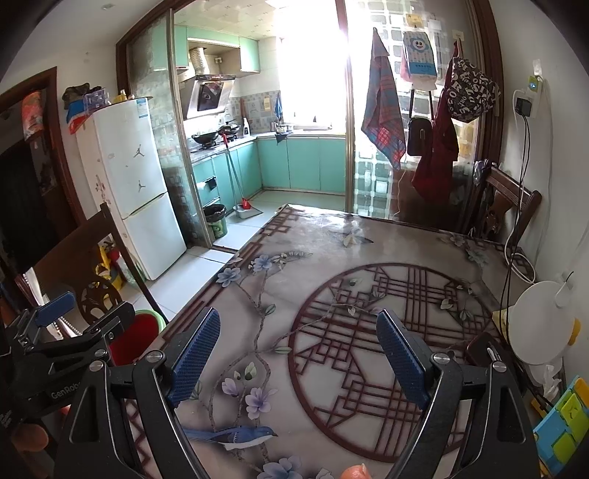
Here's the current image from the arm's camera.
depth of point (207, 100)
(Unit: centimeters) 216.1 centimeters
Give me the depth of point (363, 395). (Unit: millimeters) 275 millimeters
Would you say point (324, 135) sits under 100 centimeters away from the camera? No
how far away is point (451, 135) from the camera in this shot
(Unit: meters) 0.711 meters
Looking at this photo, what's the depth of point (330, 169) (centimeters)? 259.9 centimeters
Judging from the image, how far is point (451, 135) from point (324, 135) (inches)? 75.2 inches
